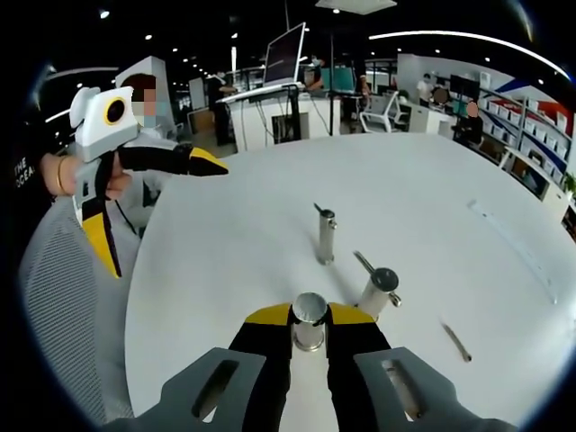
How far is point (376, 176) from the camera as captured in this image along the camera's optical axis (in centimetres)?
34.4

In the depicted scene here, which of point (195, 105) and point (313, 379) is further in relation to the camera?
point (195, 105)

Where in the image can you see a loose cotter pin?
(456, 340)

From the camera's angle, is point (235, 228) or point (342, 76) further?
point (342, 76)

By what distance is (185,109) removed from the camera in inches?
125.90

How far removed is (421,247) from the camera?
20.2 cm

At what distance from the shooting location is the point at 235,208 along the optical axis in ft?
0.934

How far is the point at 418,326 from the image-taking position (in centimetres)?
13.0

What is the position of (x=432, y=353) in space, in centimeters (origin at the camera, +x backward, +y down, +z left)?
(-10.6, 11.8, -11.7)

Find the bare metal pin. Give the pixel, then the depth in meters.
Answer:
(308, 315), 0.097 meters

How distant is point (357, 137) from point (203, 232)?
0.530 m

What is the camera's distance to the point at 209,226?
10.00 inches

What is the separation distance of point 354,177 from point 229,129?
138.76 inches

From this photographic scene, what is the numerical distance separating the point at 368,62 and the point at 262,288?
4.941 meters

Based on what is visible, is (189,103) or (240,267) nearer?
(240,267)

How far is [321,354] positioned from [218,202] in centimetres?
26.9

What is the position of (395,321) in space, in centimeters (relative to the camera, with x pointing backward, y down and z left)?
(-13.9, 9.2, -8.6)

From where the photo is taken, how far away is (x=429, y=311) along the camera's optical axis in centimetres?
13.8

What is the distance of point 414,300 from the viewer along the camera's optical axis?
152 millimetres
